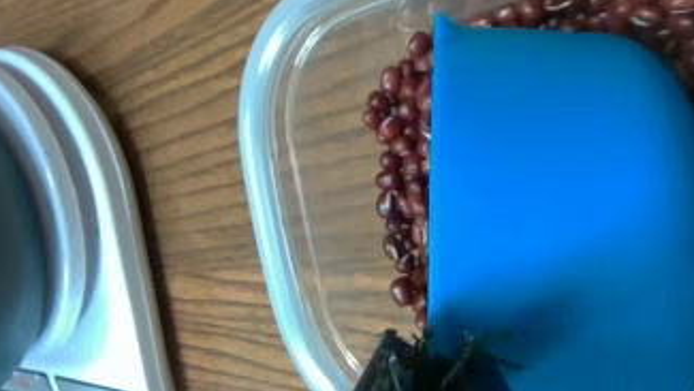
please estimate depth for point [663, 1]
5.2 in.

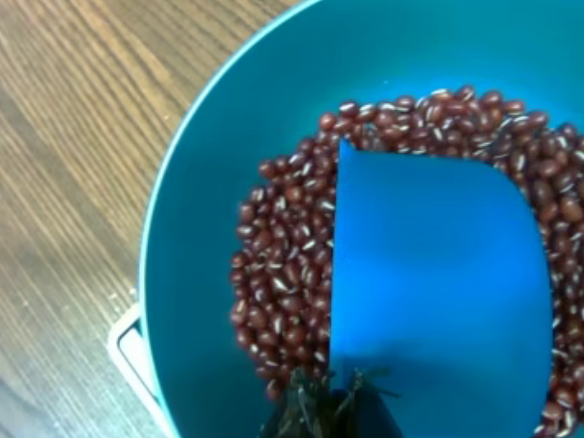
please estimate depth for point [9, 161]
11.6 in.

